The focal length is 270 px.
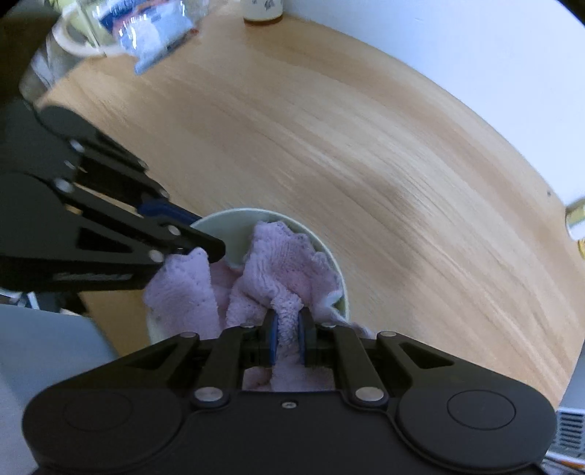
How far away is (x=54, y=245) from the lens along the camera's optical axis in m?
0.075

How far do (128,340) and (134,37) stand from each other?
0.389 m

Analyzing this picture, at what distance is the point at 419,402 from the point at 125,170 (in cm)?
16.6

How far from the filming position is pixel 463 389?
0.160 feet

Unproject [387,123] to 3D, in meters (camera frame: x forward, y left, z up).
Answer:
(0.256, -0.107, 0.135)

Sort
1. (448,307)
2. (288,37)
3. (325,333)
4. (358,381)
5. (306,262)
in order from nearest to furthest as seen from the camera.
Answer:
(358,381) < (325,333) < (306,262) < (448,307) < (288,37)

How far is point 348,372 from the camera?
6.5 cm

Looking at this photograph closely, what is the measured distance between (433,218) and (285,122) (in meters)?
0.173

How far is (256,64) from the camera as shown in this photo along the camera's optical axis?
0.951 ft

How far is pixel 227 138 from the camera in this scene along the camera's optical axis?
25.6cm

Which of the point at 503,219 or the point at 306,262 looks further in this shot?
the point at 503,219

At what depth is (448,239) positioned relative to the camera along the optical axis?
0.720 feet

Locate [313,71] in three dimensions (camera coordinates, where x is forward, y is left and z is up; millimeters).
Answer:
(282, -33, 218)

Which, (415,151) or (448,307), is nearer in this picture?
(448,307)

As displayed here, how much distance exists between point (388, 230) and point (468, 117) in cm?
21.1

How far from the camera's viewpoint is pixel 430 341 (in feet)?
0.645

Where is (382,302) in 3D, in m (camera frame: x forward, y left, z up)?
(0.208, -0.077, -0.042)

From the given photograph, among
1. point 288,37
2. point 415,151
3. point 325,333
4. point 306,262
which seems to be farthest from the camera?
point 288,37

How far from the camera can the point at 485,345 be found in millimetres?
191

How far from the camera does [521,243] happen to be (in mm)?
214

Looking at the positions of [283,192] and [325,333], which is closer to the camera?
[325,333]

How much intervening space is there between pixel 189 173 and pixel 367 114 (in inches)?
7.59

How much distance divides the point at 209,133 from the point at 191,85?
9.8 cm
